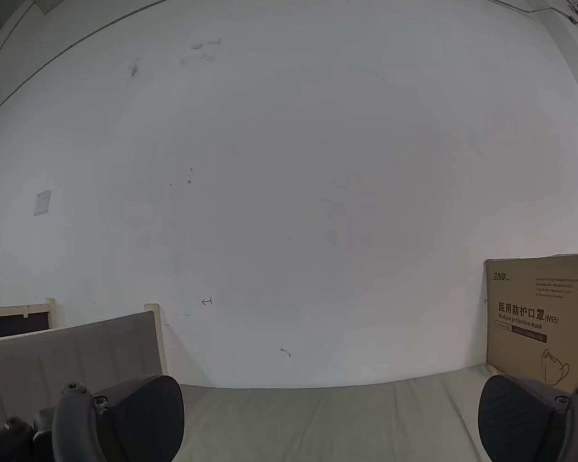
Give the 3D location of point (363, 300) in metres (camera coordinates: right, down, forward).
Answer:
(0.295, 0.280, 1.004)

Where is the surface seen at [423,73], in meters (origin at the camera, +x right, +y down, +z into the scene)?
(0.670, -0.853, 1.112)

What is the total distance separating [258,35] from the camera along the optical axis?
1289mm

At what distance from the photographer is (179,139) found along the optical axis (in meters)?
1.239

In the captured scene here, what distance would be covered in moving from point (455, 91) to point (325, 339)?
1.396 meters

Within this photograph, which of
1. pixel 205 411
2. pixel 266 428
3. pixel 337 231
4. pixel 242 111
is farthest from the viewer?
pixel 242 111

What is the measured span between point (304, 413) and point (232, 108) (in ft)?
4.442

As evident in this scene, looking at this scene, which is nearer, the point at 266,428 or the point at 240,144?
the point at 266,428

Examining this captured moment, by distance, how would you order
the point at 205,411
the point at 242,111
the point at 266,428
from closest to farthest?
the point at 266,428 < the point at 205,411 < the point at 242,111

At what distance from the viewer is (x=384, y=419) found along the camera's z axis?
647 millimetres

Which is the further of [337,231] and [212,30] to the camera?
[212,30]

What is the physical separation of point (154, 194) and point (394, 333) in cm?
128.3

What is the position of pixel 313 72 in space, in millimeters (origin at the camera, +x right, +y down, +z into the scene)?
(94, -812, 1193)

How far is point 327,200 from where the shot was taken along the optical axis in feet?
3.557

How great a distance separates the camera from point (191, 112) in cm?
125.6

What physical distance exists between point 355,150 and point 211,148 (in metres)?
0.669

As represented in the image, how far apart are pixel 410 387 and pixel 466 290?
0.486m

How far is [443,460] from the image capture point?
0.386 meters

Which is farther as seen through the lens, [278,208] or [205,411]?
[278,208]

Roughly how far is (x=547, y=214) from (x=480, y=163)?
0.487 metres

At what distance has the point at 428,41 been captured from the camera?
3.731 ft

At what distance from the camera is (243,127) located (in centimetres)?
119.3

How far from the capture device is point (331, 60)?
1192mm
